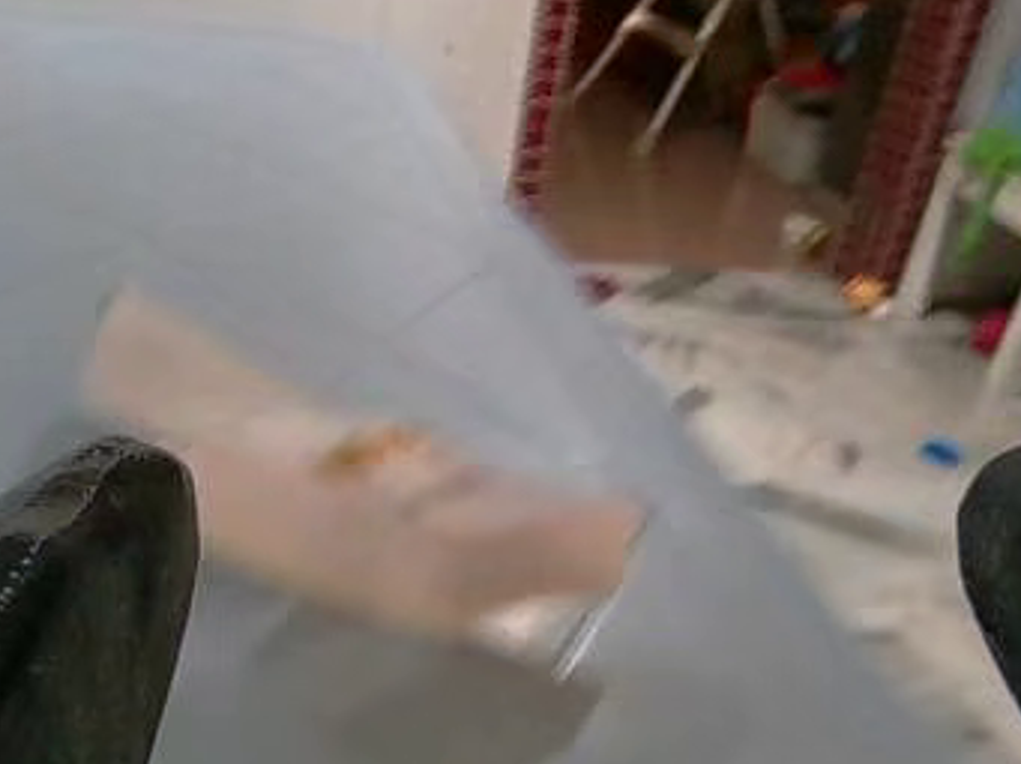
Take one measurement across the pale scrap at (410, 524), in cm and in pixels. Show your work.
Actual span: about 14.0 cm
Endpoints: (87, 389), (598, 603)
Span in pixels = sqrt((598 - 87)^2 + (603 - 389)^2) = 554 px
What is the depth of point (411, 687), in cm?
25.1
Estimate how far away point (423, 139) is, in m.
0.640
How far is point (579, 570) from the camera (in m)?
0.271
